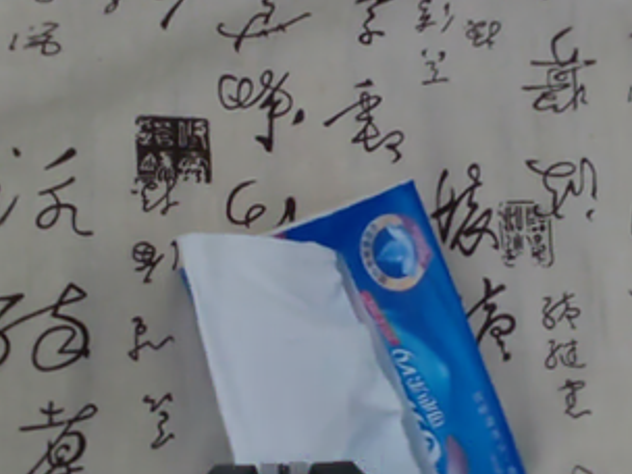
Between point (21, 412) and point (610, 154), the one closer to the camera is point (21, 412).
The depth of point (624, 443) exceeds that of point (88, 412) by 0.090 m.
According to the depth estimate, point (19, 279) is 0.354 m from the camera.
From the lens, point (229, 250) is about 0.304 m away.
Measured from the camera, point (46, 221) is 0.360 m away.
